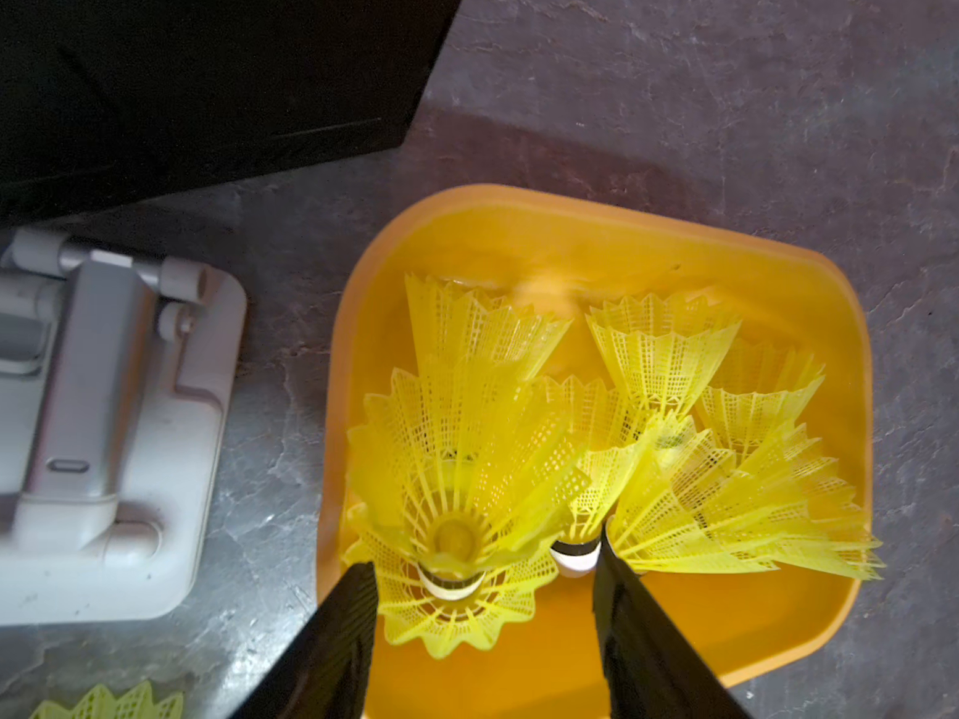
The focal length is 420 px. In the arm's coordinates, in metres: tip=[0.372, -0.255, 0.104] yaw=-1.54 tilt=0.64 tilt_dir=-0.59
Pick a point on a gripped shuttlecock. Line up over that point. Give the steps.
Gripped shuttlecock: pixel (432, 619)
Where the gripper would land: (402, 480)
Gap right in the picture ≈ -0.007 m, after correcting for the viewing angle (in raw pixels, the point is right of the landing spot)
Gap up in the picture ≈ -0.017 m
Picture right, in the arm's axes = (cos(yaw), sin(yaw)) = (cos(-1.54), sin(-1.54)) = (0.031, -1.000)
Picture up, in the arm's axes = (-sin(yaw), cos(yaw)) = (1.000, 0.031)
Move = gap right · picture right + gap up · picture up = -0.007 · (0.031, -1.000) + (-0.017) · (1.000, 0.031) = (-0.017, 0.006) m
Goal = tip + move = (0.372, -0.255) + (-0.017, 0.006) = (0.355, -0.249) m
Distance to move = √((-0.017)² + 0.006²) = 0.018 m
Lined up already (within 0.02 m)? 0.018 < 0.02, so yes
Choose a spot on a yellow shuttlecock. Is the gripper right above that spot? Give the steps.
Yellow shuttlecock: pixel (662, 342)
Where the gripper would land: (402, 480)
Gap right in the picture ≈ 0.094 m
Gap up in the picture ≈ 0.055 m
Picture right, in the arm's axes = (cos(yaw), sin(yaw)) = (cos(-1.54), sin(-1.54)) = (0.031, -1.000)
Picture up, in the arm's axes = (-sin(yaw), cos(yaw)) = (1.000, 0.031)
Move = gap right · picture right + gap up · picture up = 0.094 · (0.031, -1.000) + 0.055 · (1.000, 0.031) = (0.058, -0.092) m
Goal = tip + move = (0.372, -0.255) + (0.058, -0.092) = (0.430, -0.347) m
Distance to move = √(0.058² + (-0.092)²) = 0.109 m
Lined up (within 0.02 m)? 0.109 ≥ 0.02, so no
